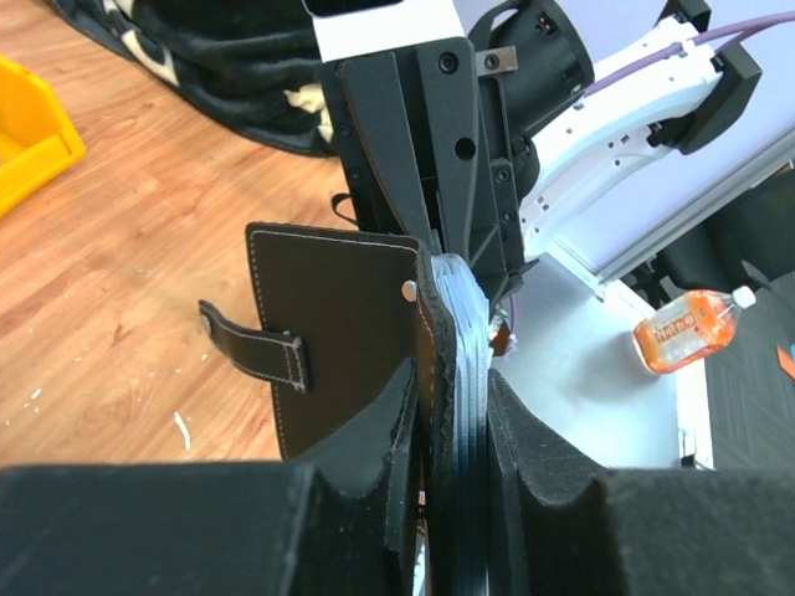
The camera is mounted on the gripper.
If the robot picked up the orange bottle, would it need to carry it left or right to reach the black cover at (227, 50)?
left
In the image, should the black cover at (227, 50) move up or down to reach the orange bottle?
down
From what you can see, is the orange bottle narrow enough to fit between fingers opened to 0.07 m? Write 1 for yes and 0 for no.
0
